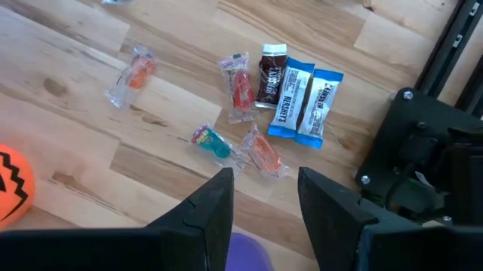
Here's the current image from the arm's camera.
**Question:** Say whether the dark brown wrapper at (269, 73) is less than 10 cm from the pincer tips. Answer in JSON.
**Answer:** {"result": false}

